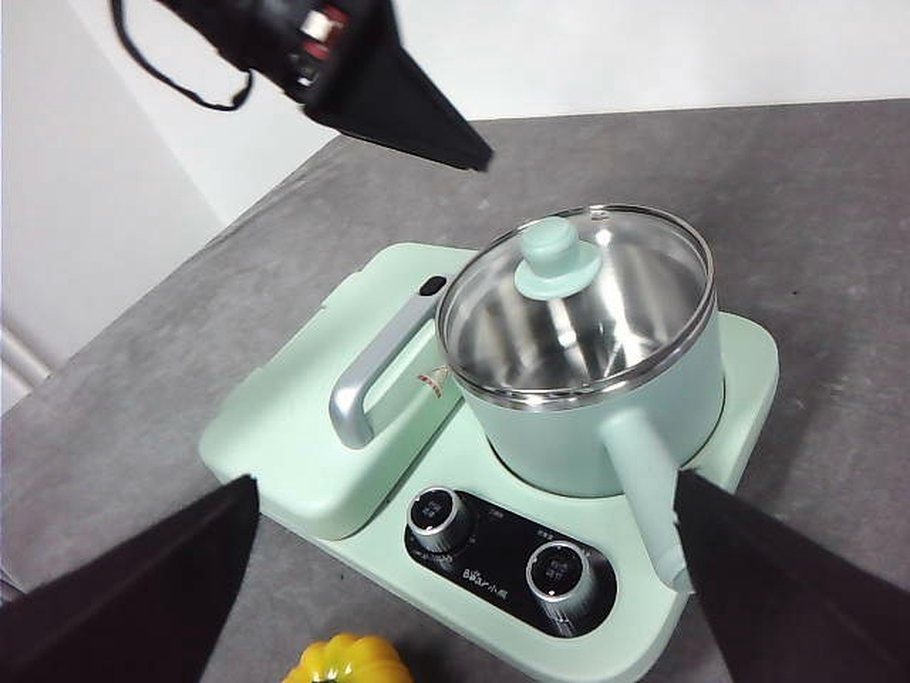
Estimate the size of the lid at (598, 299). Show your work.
True size ≈ 15.5 cm
Edges: (445, 350), (711, 262)
Size in pixels = √((711 - 445)² + (350 - 262)²) = 280 px
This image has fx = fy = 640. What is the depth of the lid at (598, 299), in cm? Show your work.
Distance = focal length × true size / size in pixels = 640 × 15.5 / 280 = 35.4 cm
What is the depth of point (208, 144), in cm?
137.7
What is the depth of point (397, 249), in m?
0.588
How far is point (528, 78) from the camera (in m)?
0.882
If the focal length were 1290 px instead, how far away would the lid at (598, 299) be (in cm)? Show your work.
Distance = focal length × true size / size in pixels = 1290 × 15.5 / 280 = 71.4 cm
